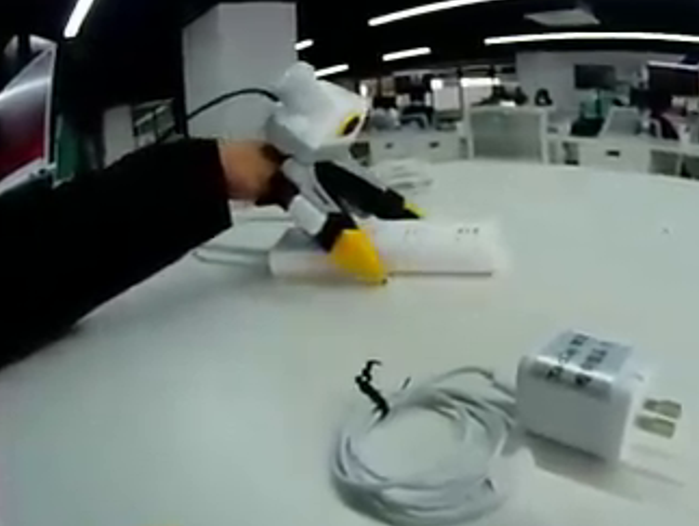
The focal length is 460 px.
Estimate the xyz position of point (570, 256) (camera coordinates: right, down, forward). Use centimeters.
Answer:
(20.3, -1.1, 39.1)

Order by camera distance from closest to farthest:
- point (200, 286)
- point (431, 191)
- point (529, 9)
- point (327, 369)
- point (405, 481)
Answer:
point (405, 481)
point (327, 369)
point (200, 286)
point (431, 191)
point (529, 9)

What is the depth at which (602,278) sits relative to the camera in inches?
13.17

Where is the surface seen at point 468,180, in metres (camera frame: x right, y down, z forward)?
(0.217, -0.159, 0.836)

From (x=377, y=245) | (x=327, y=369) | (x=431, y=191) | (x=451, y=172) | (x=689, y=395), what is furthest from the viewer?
(x=451, y=172)

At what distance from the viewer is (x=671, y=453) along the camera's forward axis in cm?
13.9

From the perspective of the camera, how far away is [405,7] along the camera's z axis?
4723 millimetres

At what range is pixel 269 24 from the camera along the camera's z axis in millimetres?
4689

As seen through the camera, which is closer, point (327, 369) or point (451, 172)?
point (327, 369)

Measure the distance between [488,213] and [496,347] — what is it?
1.172 feet

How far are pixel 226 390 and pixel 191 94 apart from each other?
539.9cm

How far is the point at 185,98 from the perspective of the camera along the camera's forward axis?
502.0 centimetres

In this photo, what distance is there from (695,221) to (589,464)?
0.499m

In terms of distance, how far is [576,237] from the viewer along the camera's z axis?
1.464 ft

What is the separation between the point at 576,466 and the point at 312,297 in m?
0.264

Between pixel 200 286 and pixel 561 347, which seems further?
pixel 200 286

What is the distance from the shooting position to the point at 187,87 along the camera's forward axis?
493.1cm

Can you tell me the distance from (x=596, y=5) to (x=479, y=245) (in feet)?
17.062

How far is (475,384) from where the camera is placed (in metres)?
0.207

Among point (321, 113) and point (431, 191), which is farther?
point (431, 191)

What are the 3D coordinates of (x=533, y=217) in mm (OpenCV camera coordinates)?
(225, -61, 537)

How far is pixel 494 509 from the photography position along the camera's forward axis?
5.35 inches

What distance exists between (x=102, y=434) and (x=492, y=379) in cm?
20.9
